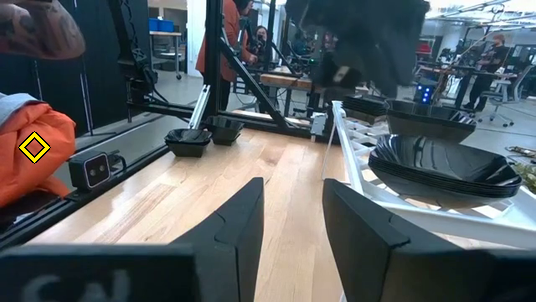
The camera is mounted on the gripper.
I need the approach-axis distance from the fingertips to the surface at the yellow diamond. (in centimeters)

~26.8 cm.

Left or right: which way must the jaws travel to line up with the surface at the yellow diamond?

Left.

